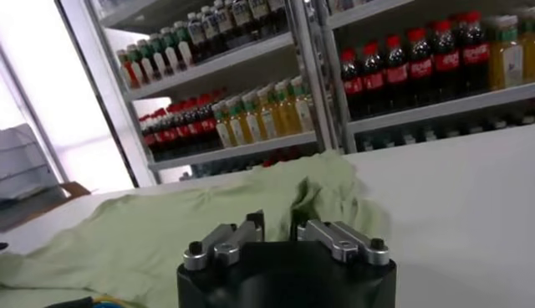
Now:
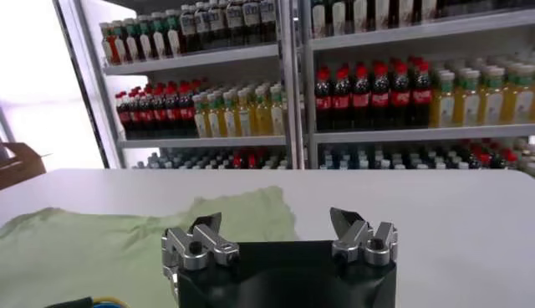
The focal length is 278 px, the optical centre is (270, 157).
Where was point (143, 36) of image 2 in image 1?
[156, 54]
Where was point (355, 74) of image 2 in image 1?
[386, 47]
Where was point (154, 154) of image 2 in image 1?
[185, 173]
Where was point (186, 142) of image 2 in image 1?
[213, 155]
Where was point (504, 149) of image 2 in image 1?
out of view
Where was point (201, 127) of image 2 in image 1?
[225, 137]
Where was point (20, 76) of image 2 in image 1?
[66, 120]
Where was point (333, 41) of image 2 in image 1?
[355, 12]
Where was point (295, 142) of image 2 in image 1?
[328, 137]
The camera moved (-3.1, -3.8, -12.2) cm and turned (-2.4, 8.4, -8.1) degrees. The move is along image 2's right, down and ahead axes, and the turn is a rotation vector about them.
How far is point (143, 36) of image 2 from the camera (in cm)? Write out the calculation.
Match in image 1: (156, 54)
Lens distortion: small
With the camera's turn undone = (156, 54) rotated by (2.4, -8.4, 8.1) degrees = (121, 13)
Parallax in y = 13 - 36 = -23 px
Pixels from centre = 13 - 157 = -144 px
Depth = (focal length × move down - pixels from centre × move ahead) / parallax = (278 × (-3.8) - (-144) × (-12.2)) / (-23) = (-1056.4 - 1756.8) / (-23) = -2813.2 / (-23) = 122.3 cm
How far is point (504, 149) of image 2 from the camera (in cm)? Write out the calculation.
Match in image 1: out of view, so can't triangulate
Estimated depth ≈ 104.6 cm
